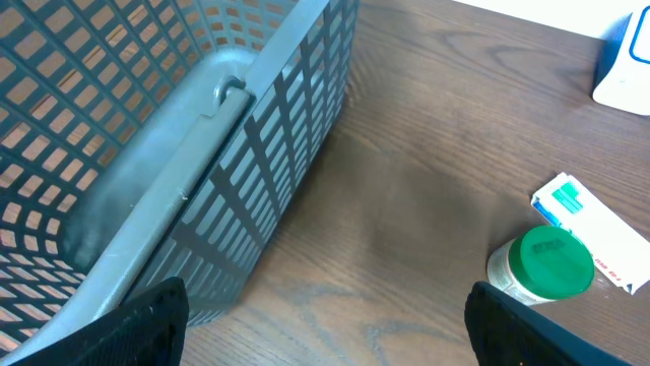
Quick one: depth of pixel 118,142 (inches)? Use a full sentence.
The camera is separated from pixel 118,142 by 16.5 inches.
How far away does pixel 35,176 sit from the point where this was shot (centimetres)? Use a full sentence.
Pixel 35,176 appears at a camera distance of 36.7 centimetres.
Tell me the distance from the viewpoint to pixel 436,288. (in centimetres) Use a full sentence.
Pixel 436,288 is at a depth of 37.4 centimetres.
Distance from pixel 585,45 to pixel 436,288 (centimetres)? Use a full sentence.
The distance from pixel 436,288 to pixel 585,45 is 46.4 centimetres.
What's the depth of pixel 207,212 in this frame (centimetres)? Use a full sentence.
The range from the camera to pixel 207,212 is 19.1 centimetres.
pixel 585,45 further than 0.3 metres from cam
Yes
